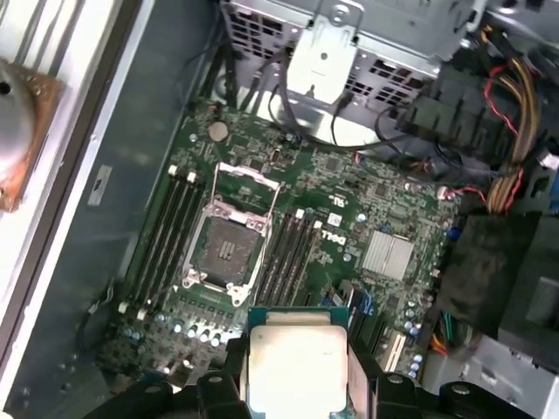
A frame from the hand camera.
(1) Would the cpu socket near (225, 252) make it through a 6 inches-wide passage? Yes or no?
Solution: yes
